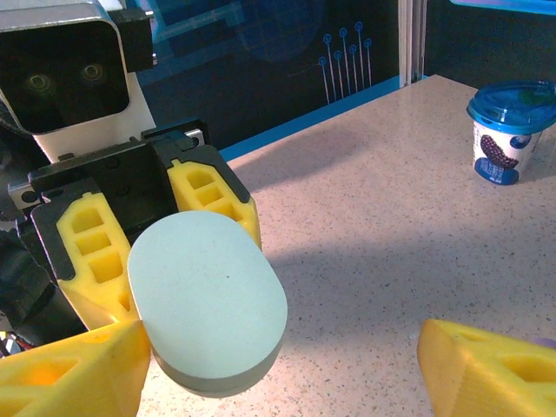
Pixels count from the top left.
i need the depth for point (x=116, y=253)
12 cm
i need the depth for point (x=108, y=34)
12 cm
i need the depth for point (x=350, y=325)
36 cm
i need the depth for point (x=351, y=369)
33 cm
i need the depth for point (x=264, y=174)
61 cm
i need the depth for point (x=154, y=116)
64 cm
